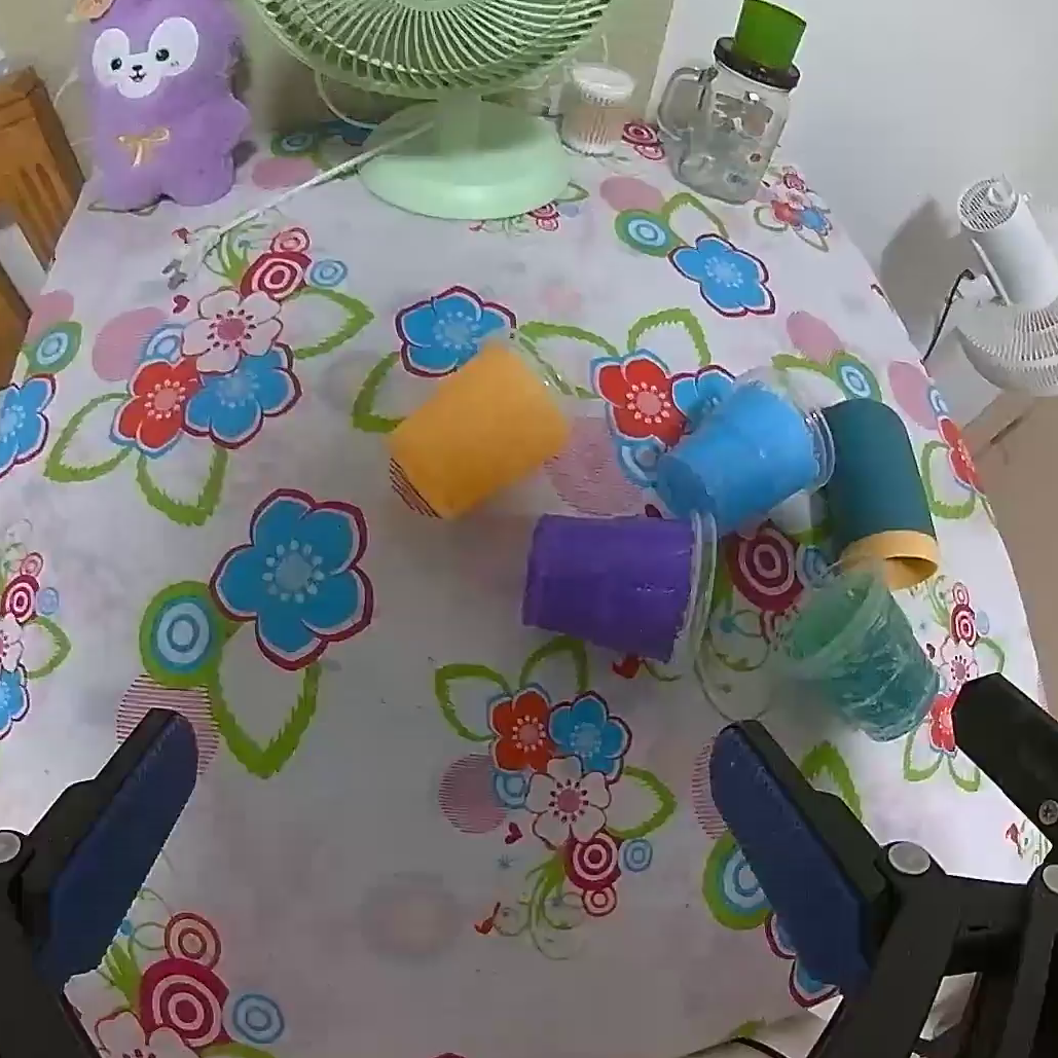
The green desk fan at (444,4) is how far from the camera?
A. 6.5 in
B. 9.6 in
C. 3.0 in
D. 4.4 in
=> B
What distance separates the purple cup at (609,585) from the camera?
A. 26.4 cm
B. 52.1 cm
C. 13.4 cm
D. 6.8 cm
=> A
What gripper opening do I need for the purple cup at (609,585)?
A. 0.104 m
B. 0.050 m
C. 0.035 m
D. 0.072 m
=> D
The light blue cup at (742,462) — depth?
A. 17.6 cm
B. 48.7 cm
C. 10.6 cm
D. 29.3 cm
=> D
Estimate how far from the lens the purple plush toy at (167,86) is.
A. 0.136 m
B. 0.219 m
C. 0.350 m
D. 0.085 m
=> C
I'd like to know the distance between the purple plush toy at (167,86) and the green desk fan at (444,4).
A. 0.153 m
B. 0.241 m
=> B
